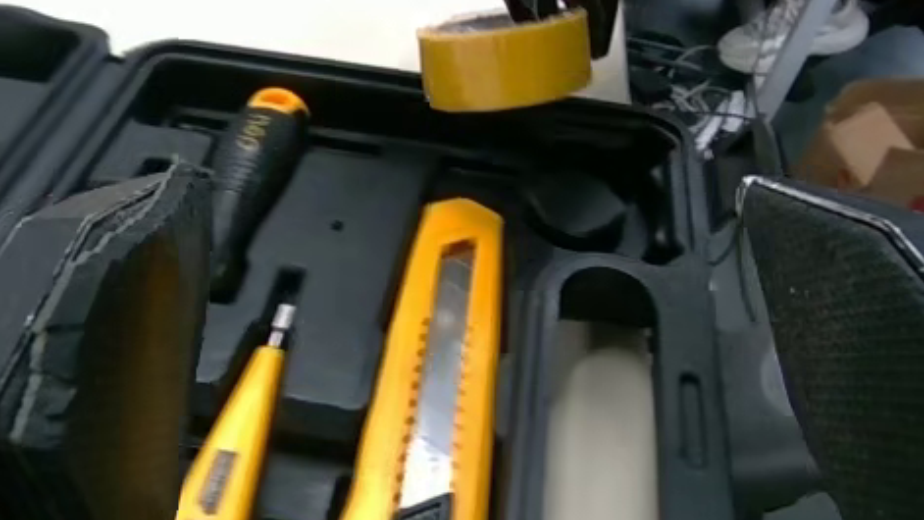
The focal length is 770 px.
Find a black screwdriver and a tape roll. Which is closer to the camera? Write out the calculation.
Black screwdriver: pixel (257, 156), depth ≈ 23.1 cm
Tape roll: pixel (483, 61), depth ≈ 20.1 cm
Depths: 20.1 < 23.1
Answer: tape roll
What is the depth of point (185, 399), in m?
0.084
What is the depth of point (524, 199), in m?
0.238
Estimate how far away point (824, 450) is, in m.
0.083
